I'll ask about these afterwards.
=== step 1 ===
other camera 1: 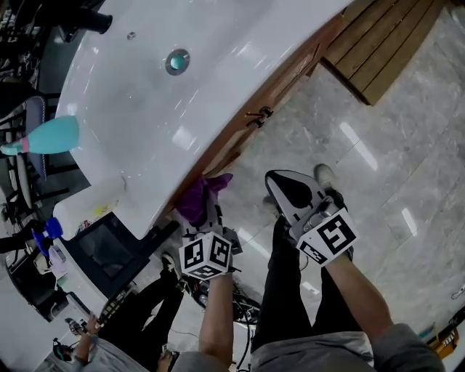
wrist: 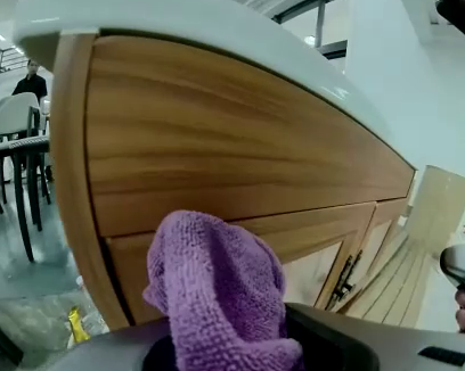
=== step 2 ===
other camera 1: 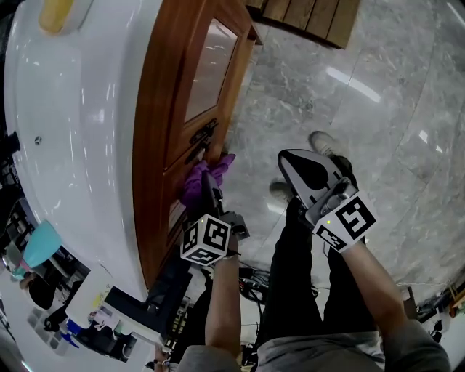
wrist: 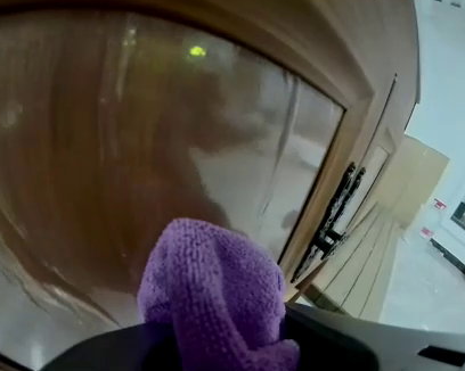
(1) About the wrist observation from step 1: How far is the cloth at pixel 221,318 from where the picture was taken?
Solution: around 51 millimeters
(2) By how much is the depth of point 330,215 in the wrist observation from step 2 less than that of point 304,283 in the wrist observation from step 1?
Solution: 46 millimeters
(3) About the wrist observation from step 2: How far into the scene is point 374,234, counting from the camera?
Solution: around 932 millimeters
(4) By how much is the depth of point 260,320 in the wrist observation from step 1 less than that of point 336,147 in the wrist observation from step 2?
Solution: 27 millimeters
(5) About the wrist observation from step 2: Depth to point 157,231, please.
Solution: around 63 millimeters
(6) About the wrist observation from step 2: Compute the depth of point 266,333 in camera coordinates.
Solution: around 54 millimeters
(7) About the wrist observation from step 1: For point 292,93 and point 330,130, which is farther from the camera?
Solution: point 330,130
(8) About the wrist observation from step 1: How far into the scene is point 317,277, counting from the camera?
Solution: around 174 millimeters
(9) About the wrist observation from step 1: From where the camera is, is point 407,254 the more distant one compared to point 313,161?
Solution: yes
